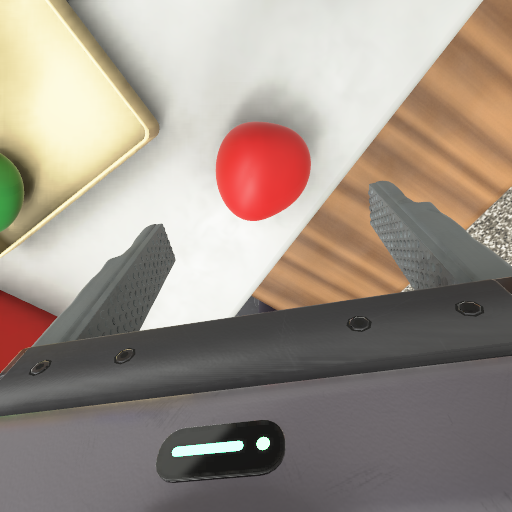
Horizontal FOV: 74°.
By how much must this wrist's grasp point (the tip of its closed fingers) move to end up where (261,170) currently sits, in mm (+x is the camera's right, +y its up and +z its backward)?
(-1, 44, -59)

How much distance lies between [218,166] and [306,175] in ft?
0.232

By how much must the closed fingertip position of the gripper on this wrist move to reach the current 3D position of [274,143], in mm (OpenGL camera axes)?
(8, 65, -61)

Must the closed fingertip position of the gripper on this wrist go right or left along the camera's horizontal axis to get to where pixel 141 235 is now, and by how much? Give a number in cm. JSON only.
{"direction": "left", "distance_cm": 6.4}

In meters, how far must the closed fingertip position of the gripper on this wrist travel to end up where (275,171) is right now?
0.078

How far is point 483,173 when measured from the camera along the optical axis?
465 millimetres

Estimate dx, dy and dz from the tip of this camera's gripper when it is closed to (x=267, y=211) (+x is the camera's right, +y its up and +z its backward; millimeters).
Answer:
(4, 18, -84)

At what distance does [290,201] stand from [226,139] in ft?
0.231

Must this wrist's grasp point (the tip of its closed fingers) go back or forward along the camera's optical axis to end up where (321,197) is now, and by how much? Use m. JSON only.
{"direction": "forward", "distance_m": 0.146}

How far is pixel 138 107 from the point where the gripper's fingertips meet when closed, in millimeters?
172

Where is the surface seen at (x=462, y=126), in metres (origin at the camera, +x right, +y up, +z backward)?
(0.268, 0.168, -0.438)

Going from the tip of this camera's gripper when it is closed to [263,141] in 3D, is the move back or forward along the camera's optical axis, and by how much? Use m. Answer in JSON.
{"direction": "forward", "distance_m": 0.059}

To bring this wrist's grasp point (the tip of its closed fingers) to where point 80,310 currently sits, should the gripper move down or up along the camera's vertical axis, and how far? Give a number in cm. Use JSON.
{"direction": "down", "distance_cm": 3.6}

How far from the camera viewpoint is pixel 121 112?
298 millimetres

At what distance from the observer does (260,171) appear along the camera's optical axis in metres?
0.244

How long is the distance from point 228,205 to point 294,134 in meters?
0.075

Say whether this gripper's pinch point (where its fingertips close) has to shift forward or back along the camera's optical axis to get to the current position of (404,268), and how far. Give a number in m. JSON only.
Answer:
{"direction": "back", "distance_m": 0.050}

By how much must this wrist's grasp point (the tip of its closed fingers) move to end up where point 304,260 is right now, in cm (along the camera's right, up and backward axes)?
(7.2, -2.5, -35.5)

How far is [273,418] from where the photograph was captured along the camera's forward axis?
52 mm

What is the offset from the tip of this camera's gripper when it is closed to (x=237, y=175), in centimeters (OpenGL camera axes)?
(-1.9, 4.2, -6.3)
